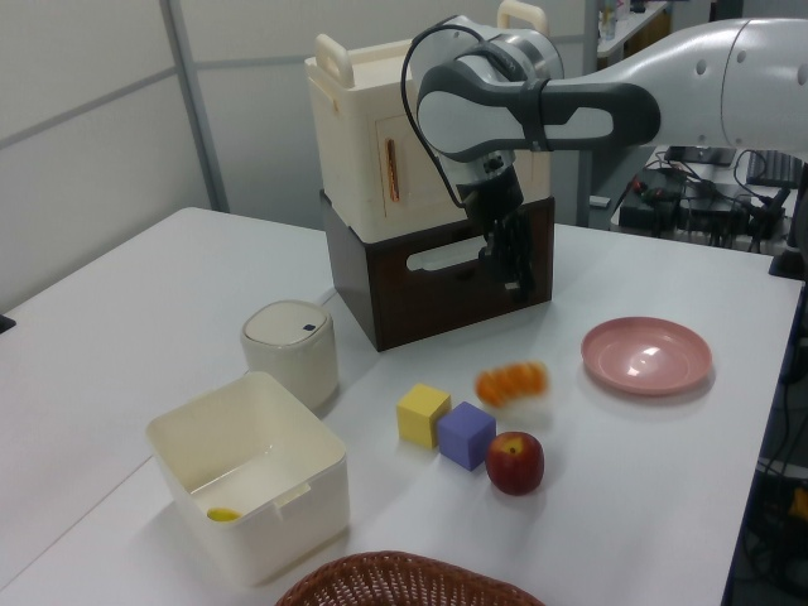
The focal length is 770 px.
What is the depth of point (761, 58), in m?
0.62
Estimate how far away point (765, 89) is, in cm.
62.0
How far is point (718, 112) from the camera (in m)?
0.65
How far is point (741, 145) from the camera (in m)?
0.67
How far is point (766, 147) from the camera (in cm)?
66.0
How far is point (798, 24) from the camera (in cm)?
62.4
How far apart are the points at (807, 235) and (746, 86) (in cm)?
13.2
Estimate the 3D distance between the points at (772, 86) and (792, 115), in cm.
2.8
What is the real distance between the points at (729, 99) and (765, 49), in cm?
4.5
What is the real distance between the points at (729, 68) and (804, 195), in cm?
12.3
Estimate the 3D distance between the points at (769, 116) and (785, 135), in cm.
2.3
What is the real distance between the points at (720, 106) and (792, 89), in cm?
5.7
